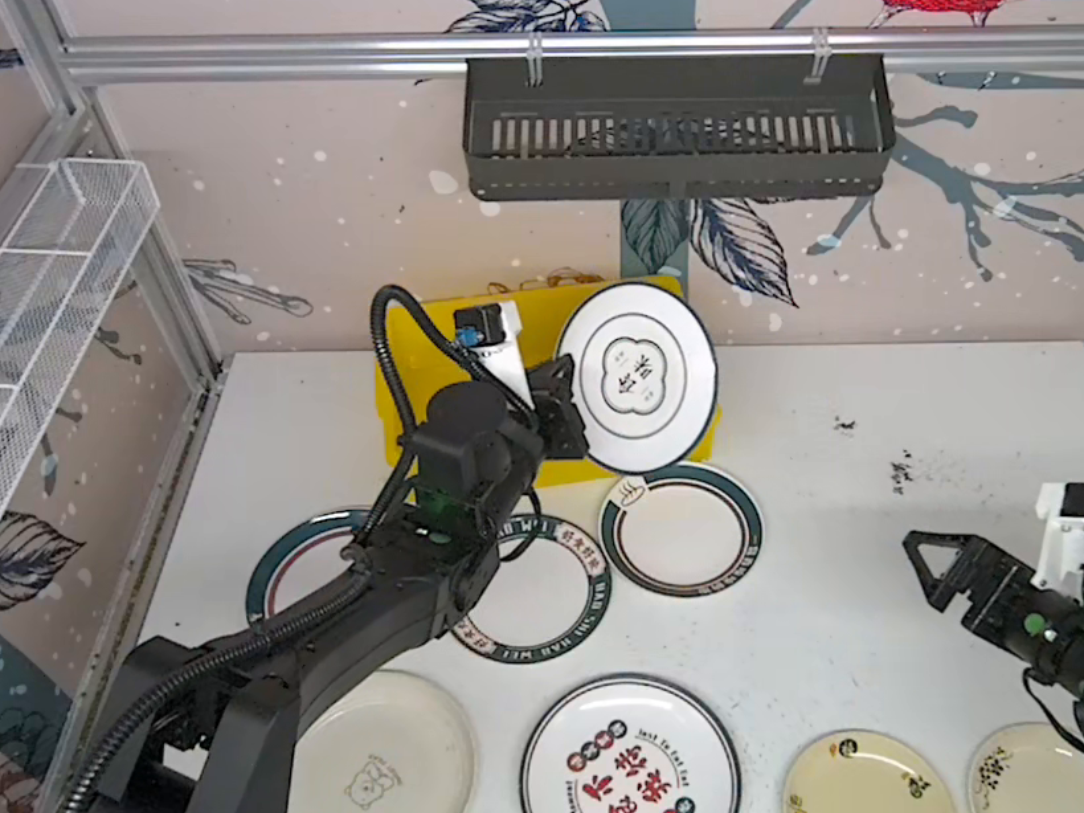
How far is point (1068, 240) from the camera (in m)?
1.177
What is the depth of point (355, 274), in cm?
121.0
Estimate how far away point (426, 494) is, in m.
0.693
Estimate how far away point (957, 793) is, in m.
0.871
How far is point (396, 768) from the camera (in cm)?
89.1
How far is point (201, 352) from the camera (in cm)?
125.8
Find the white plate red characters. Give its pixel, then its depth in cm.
(630, 784), 87.8 cm
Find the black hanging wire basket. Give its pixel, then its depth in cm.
(818, 123), 97.9 cm
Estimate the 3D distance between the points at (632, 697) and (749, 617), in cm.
15.9
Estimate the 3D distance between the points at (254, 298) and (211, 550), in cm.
34.8
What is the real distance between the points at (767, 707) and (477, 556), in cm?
39.4
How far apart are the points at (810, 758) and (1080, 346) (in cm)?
71.0
